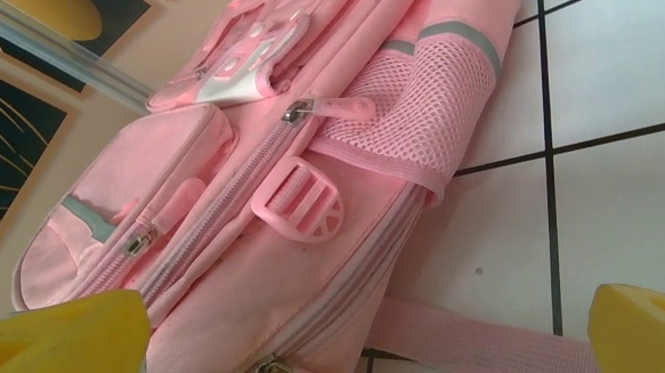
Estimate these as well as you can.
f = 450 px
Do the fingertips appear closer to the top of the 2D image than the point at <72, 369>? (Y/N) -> Y.
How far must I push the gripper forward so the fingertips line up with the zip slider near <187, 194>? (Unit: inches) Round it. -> About 5 in.
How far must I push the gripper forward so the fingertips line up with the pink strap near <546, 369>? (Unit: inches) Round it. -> About 2 in.
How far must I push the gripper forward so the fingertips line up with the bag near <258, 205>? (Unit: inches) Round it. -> About 4 in.
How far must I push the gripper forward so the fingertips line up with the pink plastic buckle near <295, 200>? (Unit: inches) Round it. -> About 4 in.
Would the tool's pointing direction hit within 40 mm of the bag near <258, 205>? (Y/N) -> N
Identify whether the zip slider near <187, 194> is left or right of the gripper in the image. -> For the zip slider near <187, 194>, it's left.
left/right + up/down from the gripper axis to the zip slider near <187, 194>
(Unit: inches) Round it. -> The alignment correction needed for the zip slider near <187, 194> in the gripper frame is 3 in to the left and 2 in down.
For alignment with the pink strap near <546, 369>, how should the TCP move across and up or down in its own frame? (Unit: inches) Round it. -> It's 3 in to the right and 4 in down.
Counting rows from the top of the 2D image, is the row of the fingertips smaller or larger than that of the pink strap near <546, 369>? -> The row number is smaller for the fingertips.
